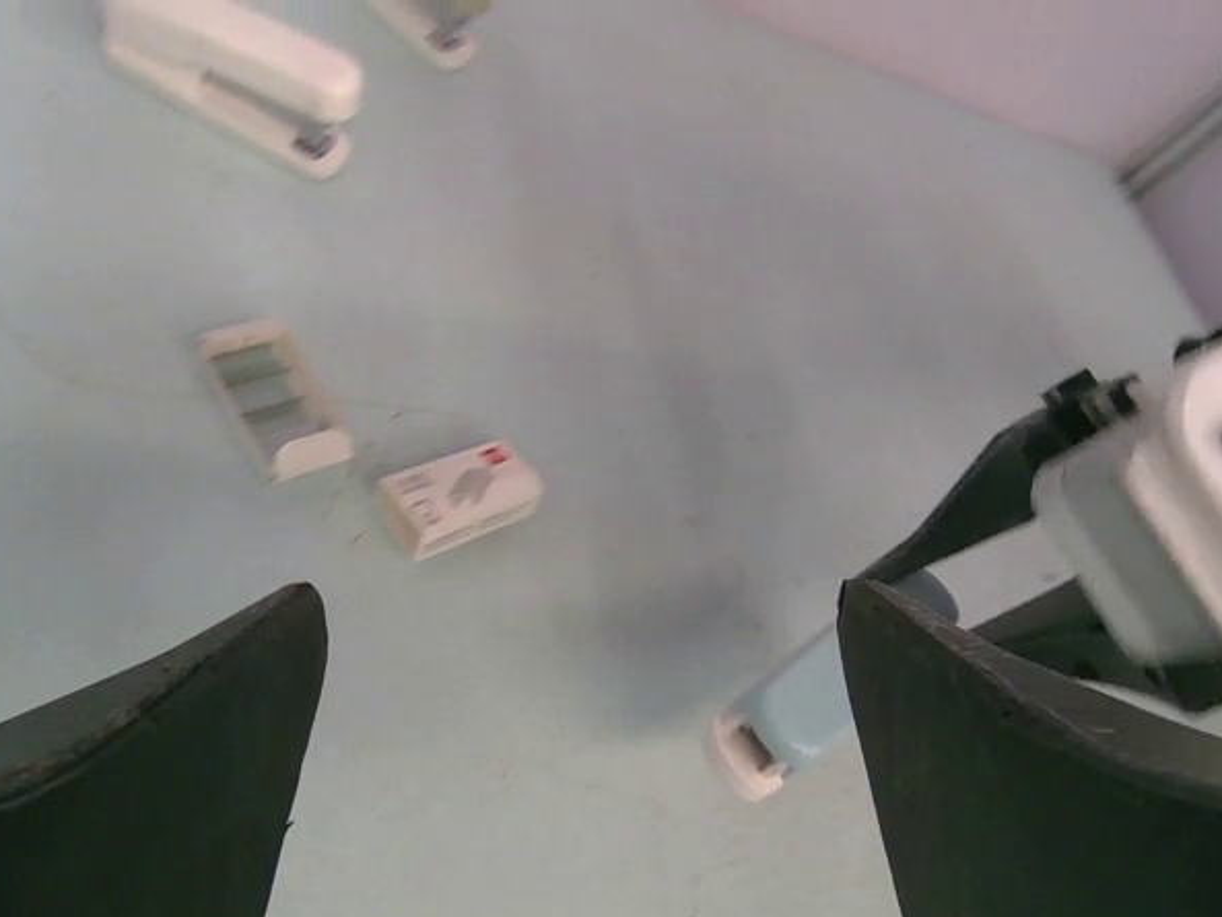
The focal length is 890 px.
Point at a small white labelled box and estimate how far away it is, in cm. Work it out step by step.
Position in the image: (460, 495)
Edges: (388, 523), (535, 474)
Apparent span = sqrt((535 - 388)**2 + (523 - 474)**2) = 155 px
Real span ~ 5.8 cm
Distance = focal length * real span / apparent span = 890 * 5.8 / 155 = 33.3 cm
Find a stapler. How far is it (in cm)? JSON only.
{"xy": [223, 60], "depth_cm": 35.4}
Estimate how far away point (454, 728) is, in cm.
30.1
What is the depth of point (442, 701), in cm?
30.4
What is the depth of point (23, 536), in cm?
26.9
